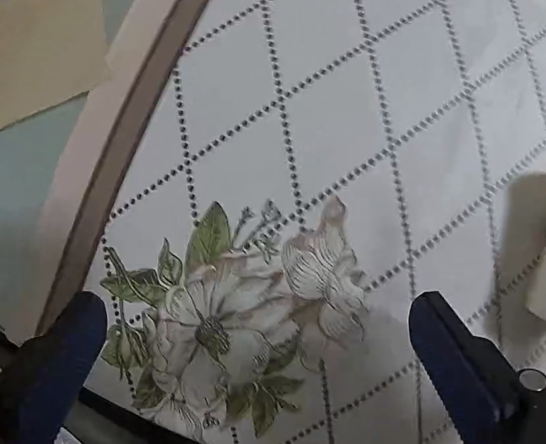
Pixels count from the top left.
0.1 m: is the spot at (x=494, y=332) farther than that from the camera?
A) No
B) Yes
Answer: B)
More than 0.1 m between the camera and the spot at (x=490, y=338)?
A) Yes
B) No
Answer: A)
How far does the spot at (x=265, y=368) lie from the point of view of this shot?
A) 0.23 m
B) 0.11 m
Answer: A)
